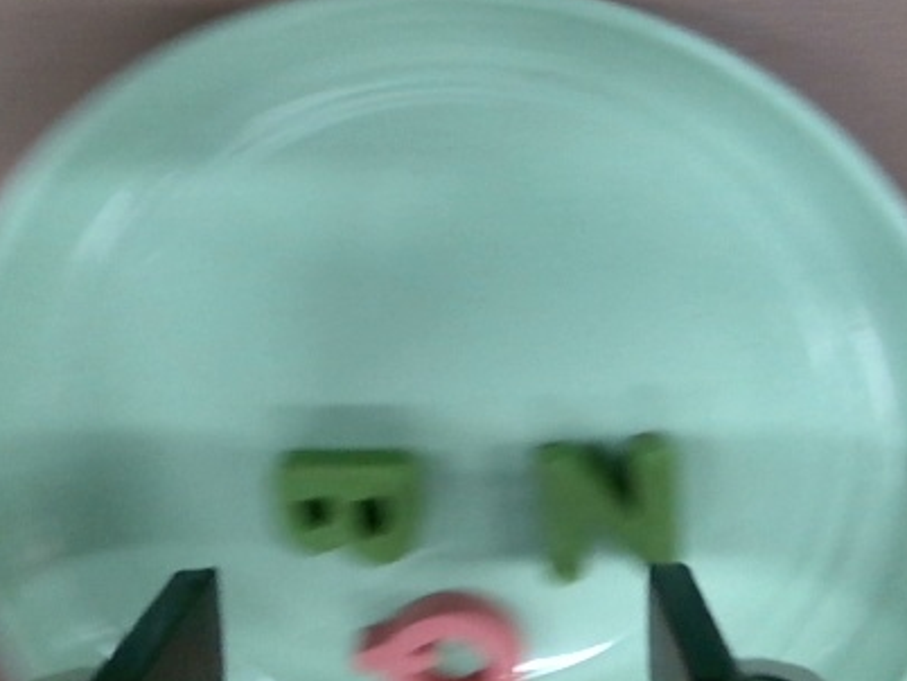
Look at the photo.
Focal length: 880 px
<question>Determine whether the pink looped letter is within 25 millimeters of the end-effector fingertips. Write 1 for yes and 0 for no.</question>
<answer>0</answer>
